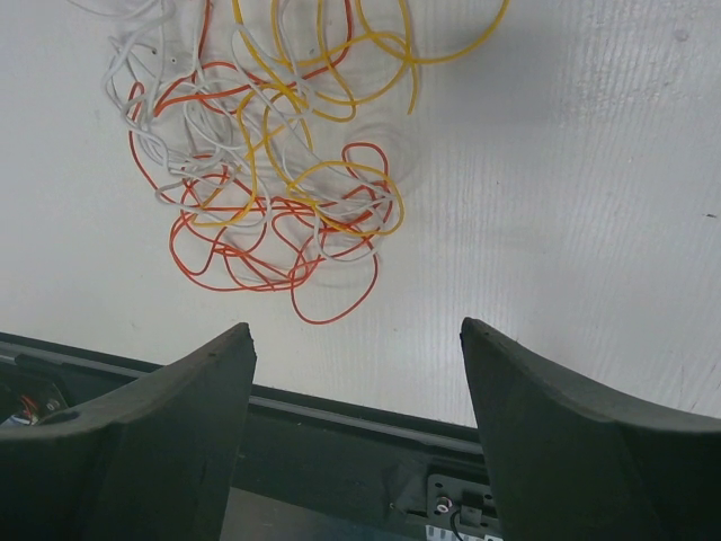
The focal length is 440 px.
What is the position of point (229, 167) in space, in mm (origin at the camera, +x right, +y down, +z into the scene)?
(-84, -69, 276)

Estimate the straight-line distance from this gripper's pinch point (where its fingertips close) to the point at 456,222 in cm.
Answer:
12.5

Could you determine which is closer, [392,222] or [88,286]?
[392,222]

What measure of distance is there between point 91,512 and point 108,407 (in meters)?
0.02

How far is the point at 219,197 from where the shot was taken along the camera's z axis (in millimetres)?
291

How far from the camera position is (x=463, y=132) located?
0.736 ft

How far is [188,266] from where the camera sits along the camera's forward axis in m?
0.33

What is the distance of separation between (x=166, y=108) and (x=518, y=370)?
0.26m

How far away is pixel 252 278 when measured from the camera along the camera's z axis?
0.32 m

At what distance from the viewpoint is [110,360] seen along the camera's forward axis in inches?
17.28

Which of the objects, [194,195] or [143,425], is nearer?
[143,425]

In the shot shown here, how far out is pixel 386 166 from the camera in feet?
0.80

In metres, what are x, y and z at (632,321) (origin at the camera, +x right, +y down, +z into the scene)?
(0.155, 0.026, 0.249)

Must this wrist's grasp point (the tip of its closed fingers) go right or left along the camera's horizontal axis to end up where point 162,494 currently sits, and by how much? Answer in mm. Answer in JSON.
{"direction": "left", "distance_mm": 35}

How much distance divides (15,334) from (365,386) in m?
0.40

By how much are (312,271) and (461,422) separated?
0.530ft

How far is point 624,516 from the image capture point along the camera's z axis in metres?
0.06

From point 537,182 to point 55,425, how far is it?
0.22 metres

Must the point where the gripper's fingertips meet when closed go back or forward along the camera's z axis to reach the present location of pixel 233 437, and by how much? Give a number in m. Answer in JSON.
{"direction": "back", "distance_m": 0.025}

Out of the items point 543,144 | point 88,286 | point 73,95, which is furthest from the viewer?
point 88,286

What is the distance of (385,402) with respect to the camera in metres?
0.35

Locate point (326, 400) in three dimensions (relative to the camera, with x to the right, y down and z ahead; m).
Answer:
(-0.030, 0.104, 0.368)

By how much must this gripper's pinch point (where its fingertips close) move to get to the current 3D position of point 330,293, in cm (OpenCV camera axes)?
(-2.0, -0.6, 15.6)

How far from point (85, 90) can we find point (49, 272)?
0.630 ft

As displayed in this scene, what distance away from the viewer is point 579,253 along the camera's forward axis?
0.24 metres

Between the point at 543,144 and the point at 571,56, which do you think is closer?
the point at 571,56

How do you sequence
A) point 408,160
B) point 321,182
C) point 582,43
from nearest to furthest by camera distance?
point 582,43 → point 408,160 → point 321,182
